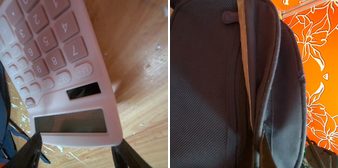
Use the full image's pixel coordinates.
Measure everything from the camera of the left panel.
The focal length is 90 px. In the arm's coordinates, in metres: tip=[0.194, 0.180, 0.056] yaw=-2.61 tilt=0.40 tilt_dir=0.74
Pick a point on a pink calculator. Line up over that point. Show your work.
Pink calculator: pixel (56, 72)
Spot straight below the gripper: (75, 134)
Gap right in the image ≈ -0.021 m
Gap up in the image ≈ 0.055 m
Image right, in the arm's axes = (cos(yaw), sin(yaw)) = (cos(-2.61), sin(-2.61)) = (-0.862, -0.507)
Image up, in the arm's axes = (-sin(yaw), cos(yaw)) = (0.507, -0.862)
Move = gap right × image right + gap up × image up = -0.021 × (-0.862, -0.507) + 0.055 × (0.507, -0.862) = (0.046, -0.037) m
Target = tip + move = (0.194, 0.180) + (0.046, -0.037) = (0.240, 0.143) m
Length of the move = √(0.046² + (-0.037)²) = 0.059 m
Lined up already (within 0.02 m)? 0.059 ≥ 0.02, so no
